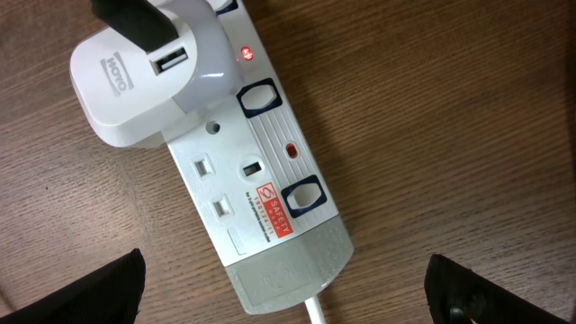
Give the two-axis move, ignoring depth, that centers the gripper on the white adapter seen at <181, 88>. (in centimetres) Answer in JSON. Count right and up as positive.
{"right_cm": -4.0, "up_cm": 5.0}
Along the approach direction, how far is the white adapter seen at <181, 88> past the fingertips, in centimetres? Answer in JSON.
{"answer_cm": 4.2}
